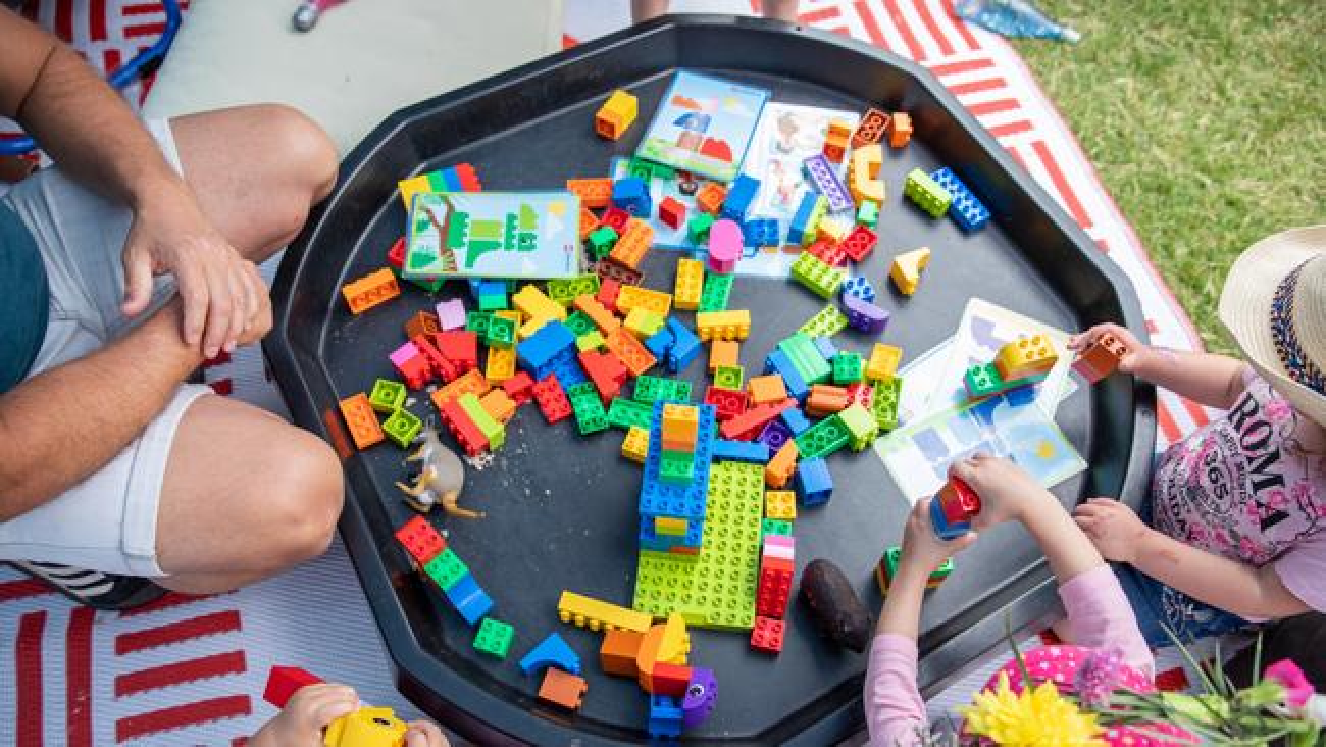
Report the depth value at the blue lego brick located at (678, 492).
About 154.4 centimeters.
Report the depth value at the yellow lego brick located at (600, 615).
About 157.4 centimeters.
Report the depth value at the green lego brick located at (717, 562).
About 162.7 centimeters.
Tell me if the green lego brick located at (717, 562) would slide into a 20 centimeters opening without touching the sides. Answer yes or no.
Yes
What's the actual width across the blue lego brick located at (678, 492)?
About 7.4 centimeters across.
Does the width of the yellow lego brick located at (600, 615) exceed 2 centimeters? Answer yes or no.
Yes
